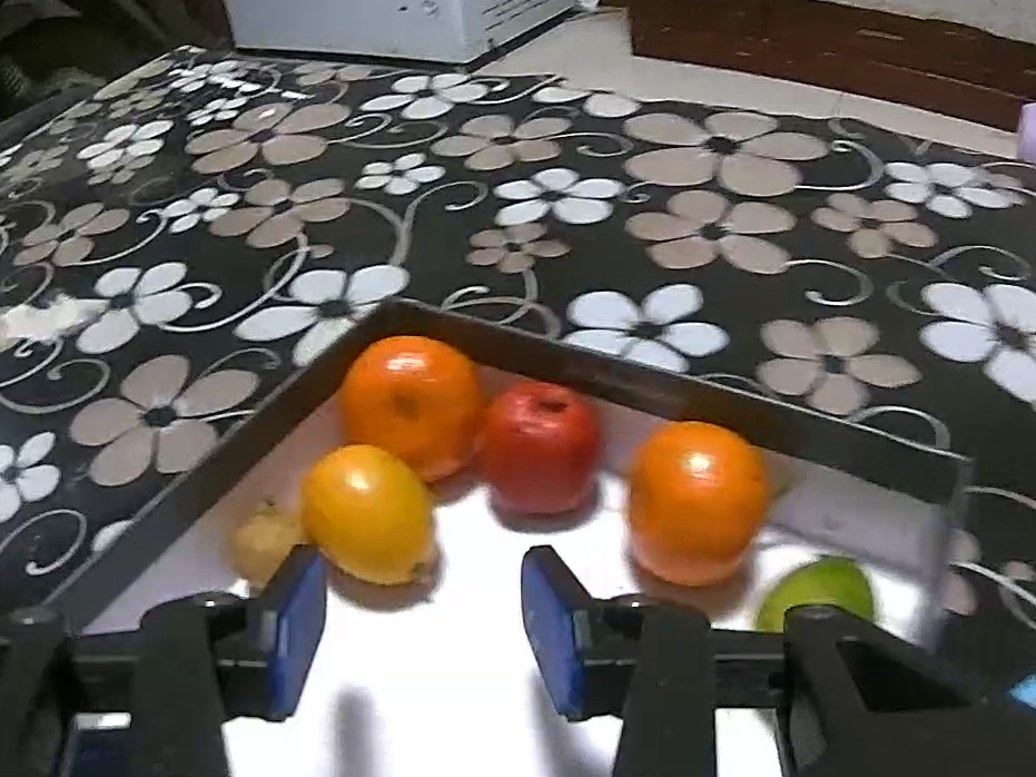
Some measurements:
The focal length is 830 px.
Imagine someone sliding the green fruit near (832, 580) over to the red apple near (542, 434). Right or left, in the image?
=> Left
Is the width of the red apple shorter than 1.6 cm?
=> No
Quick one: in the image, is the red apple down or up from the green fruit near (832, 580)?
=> Up
